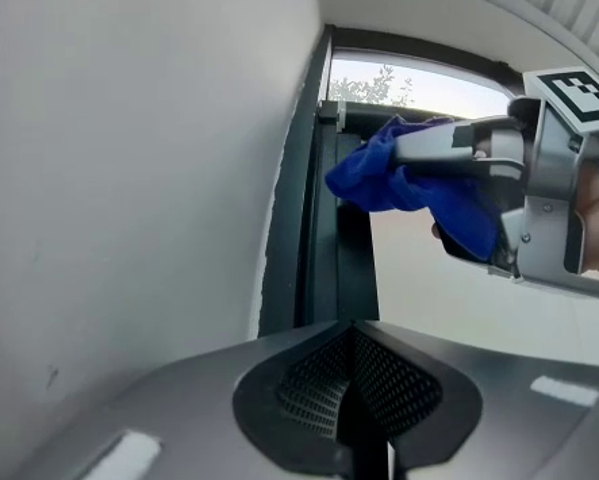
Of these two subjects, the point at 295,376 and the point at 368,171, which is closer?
the point at 295,376

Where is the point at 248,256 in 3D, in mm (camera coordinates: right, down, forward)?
(-39, 12, 157)

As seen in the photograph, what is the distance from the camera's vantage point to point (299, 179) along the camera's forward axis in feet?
0.691

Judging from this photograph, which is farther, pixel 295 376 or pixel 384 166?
pixel 384 166

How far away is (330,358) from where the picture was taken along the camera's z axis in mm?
87

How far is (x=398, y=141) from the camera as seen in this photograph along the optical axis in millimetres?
130

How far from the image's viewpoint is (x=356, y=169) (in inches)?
5.48

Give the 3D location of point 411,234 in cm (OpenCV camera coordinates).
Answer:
(16.1, -0.6, 26.4)

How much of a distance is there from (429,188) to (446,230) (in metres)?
0.031

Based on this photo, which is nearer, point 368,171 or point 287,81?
point 368,171

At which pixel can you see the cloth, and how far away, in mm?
[406, 185], 122 mm

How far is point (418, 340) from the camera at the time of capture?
7.1 cm

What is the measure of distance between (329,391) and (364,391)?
19 mm

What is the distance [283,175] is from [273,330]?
0.152 m

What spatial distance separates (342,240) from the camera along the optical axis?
178 mm

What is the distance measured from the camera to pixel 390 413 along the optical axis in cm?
6.8

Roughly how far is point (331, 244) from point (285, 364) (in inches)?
4.97

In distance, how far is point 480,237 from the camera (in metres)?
0.098
